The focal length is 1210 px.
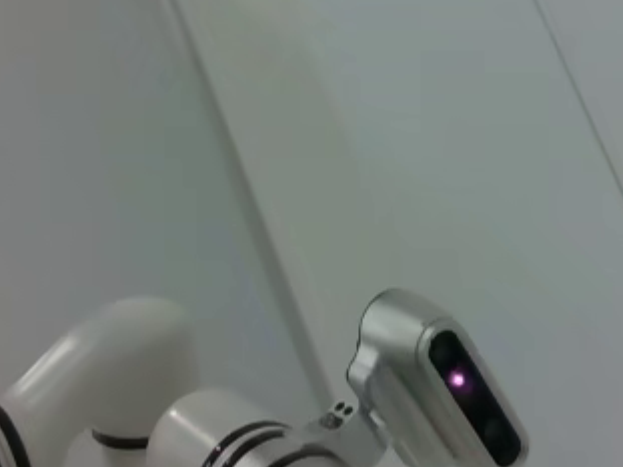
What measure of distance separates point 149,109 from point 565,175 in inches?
33.23

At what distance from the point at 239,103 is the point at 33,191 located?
0.299m

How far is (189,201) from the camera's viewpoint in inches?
61.51

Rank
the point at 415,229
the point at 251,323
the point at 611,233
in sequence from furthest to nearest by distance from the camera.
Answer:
the point at 251,323
the point at 415,229
the point at 611,233

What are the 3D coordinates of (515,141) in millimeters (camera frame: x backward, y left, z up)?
(-882, -150, 68)

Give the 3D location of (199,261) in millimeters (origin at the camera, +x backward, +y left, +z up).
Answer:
(-1551, 142, -36)

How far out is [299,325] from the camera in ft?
4.978

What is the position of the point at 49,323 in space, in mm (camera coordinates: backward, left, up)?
(-1522, 323, -111)

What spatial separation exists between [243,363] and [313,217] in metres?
0.282

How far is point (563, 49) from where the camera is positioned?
0.786 metres

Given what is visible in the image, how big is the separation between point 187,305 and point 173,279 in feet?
0.123

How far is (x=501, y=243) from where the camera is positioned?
3.125 feet

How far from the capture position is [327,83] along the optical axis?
117.4 cm

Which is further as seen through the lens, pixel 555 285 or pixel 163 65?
pixel 163 65

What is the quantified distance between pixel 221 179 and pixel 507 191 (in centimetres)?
70.7

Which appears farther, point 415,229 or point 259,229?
point 259,229

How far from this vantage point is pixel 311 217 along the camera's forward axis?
1341mm

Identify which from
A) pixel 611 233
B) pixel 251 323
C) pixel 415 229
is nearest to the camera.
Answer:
pixel 611 233

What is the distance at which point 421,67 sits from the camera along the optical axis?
978mm

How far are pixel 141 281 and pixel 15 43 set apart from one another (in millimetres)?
345

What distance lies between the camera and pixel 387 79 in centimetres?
104.5

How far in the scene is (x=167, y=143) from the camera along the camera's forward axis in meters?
1.571

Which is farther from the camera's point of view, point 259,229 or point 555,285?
point 259,229
